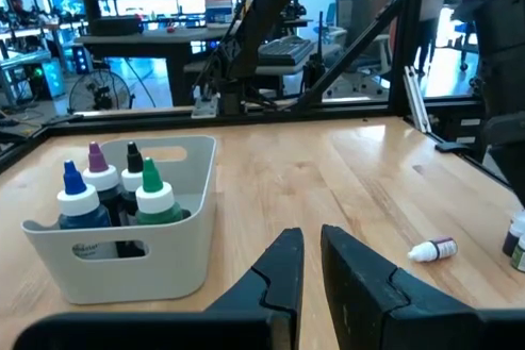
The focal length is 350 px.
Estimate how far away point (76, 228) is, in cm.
25.7
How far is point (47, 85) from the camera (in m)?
3.974
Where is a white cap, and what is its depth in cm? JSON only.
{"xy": [80, 203], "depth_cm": 25.6}
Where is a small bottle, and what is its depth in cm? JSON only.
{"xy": [438, 249], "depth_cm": 32.1}
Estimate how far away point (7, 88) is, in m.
3.680
